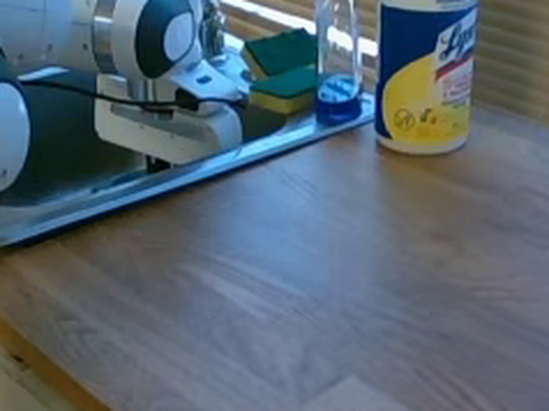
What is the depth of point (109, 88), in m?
1.072
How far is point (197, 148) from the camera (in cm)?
103.9
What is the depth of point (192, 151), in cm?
104.4
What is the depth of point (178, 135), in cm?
104.5
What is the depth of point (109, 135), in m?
1.106
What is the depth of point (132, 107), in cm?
106.8
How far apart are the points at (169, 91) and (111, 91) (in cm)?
11.1
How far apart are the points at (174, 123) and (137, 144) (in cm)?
7.0
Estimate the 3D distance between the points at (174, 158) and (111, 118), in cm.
9.9
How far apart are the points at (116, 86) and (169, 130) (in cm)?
8.6
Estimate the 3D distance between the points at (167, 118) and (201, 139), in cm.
5.2
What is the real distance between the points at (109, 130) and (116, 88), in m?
0.059
